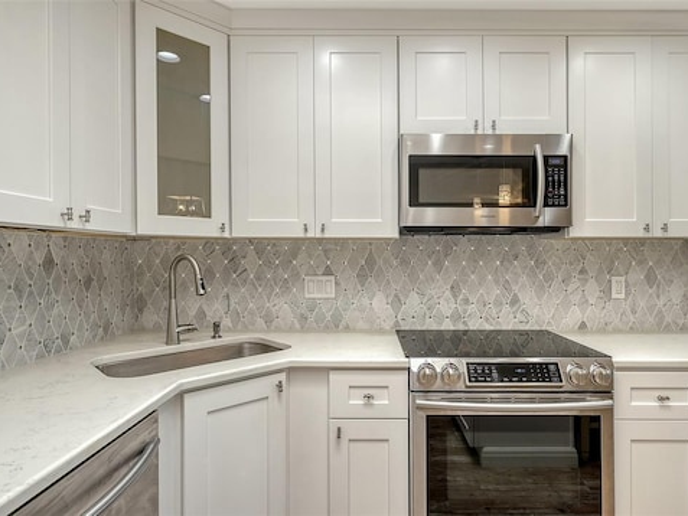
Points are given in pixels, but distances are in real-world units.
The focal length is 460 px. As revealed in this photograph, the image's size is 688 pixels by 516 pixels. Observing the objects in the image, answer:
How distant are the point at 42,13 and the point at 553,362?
208 centimetres

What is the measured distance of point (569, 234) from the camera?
2109 millimetres

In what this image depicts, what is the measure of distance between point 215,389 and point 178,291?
1.02 metres

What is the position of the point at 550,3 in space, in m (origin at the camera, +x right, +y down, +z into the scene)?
(0.93, -1.15, 2.03)

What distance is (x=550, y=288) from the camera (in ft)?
8.00

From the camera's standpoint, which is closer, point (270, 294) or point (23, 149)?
point (23, 149)

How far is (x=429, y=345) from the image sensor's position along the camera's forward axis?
6.71 feet

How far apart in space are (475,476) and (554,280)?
1172 mm

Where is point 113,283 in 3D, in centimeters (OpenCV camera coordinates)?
(-115, 13, 233)

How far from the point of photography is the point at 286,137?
7.05 ft

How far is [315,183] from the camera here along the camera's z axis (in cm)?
215

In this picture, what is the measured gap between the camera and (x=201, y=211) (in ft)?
6.82

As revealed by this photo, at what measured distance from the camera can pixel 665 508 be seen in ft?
5.77

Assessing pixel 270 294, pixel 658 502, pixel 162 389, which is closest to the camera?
pixel 162 389

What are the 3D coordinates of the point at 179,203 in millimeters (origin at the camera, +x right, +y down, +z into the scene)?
(-710, -235, 2015)

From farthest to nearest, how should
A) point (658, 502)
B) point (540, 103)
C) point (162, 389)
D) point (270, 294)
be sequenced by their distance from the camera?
point (270, 294), point (540, 103), point (658, 502), point (162, 389)

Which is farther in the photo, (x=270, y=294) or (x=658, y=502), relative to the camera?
(x=270, y=294)

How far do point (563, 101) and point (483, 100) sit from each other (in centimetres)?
37

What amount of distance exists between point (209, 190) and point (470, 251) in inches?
53.9

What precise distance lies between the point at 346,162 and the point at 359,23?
2.10ft

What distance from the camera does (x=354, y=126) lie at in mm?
2136

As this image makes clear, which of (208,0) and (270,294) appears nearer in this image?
(208,0)

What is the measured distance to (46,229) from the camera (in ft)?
4.99
